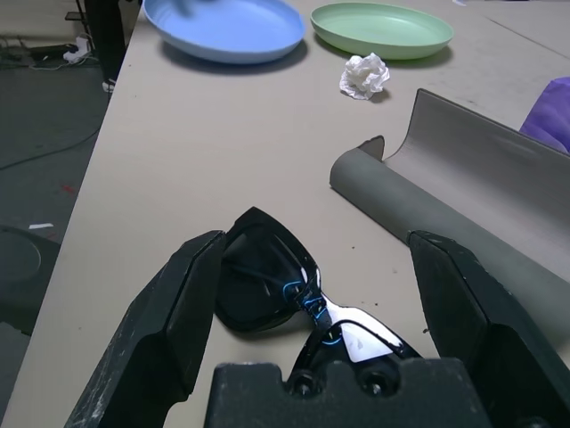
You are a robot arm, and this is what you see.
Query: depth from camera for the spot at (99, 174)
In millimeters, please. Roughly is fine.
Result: 240 mm
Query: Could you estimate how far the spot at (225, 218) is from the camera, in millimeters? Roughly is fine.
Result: 218 mm
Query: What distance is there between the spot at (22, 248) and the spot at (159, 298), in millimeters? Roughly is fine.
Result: 353 mm
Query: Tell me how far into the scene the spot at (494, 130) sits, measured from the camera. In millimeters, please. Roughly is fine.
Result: 220 mm
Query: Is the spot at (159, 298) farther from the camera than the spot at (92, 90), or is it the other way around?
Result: the spot at (92, 90)
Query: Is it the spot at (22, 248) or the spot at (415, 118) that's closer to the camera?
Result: the spot at (415, 118)
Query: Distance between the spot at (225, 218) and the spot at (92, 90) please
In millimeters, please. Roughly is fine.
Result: 2092 mm
